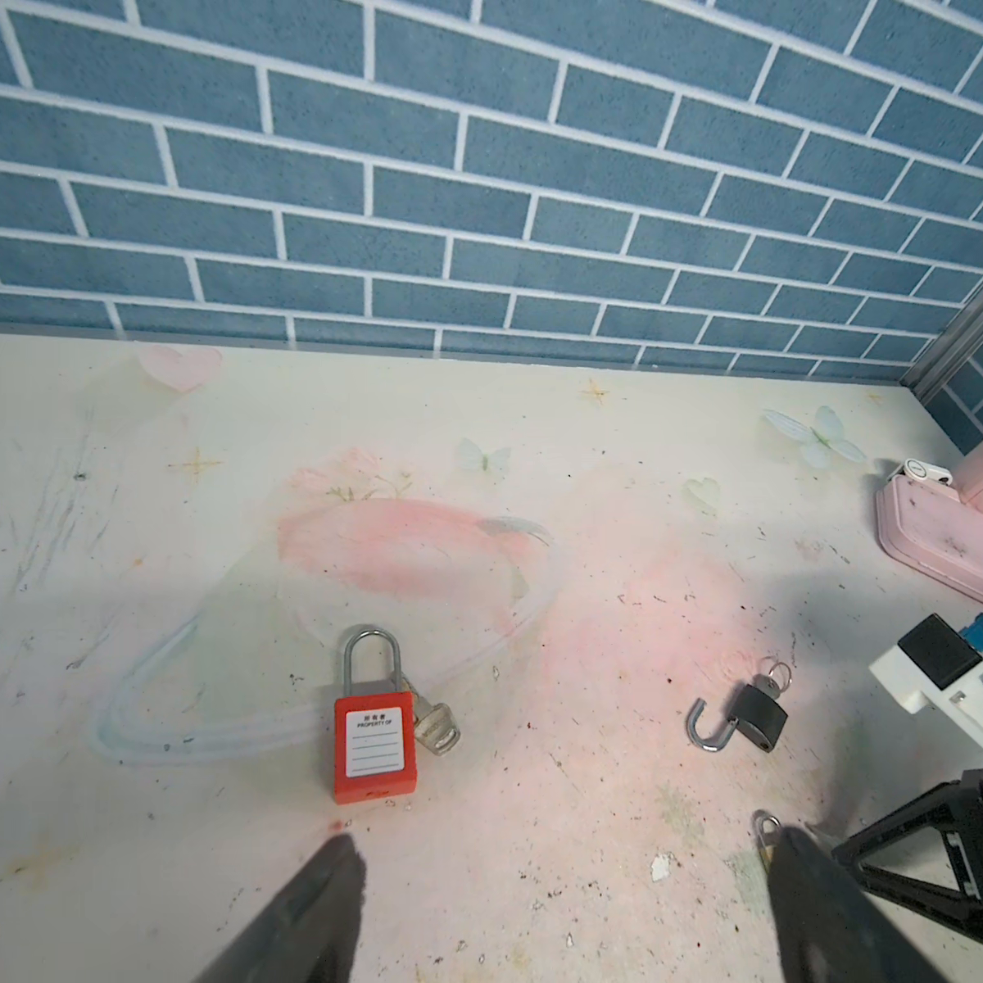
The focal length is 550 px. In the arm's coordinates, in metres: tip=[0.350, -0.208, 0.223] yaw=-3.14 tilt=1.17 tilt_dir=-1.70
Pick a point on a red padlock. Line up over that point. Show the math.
Red padlock: at (372, 748)
Where the gripper would land: (416, 962)
Gap right in the image ≈ -0.037 m
Gap up in the image ≈ 0.080 m
Image right, in the arm's axes = (cos(yaw), sin(yaw)) = (cos(-3.14), sin(-3.14)) = (-1.000, -0.002)
Image up, in the arm's axes = (-sin(yaw), cos(yaw)) = (0.002, -1.000)
Move = gap right × image right + gap up × image up = -0.037 × (-1.000, -0.002) + 0.080 × (0.002, -1.000) = (0.037, -0.080) m
Target = tip + move = (0.350, -0.208) + (0.037, -0.080) = (0.387, -0.288) m
Distance to move = √(0.037² + (-0.080)²) = 0.088 m
Lined up already (within 0.02 m)? 0.088 ≥ 0.02, so no
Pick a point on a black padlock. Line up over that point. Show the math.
Black padlock: at (757, 715)
Where the gripper would land: (416, 962)
Gap right in the image ≈ 0.197 m
Gap up in the image ≈ 0.122 m
Image right, in the arm's axes = (cos(yaw), sin(yaw)) = (cos(-3.14), sin(-3.14)) = (-1.000, -0.002)
Image up, in the arm's axes = (-sin(yaw), cos(yaw)) = (0.002, -1.000)
Move = gap right × image right + gap up × image up = 0.197 × (-1.000, -0.002) + 0.122 × (0.002, -1.000) = (-0.197, -0.122) m
Target = tip + move = (0.350, -0.208) + (-0.197, -0.122) = (0.153, -0.330) m
Distance to move = √((-0.197)² + (-0.122)²) = 0.232 m
Lined up already (within 0.02 m)? 0.232 ≥ 0.02, so no
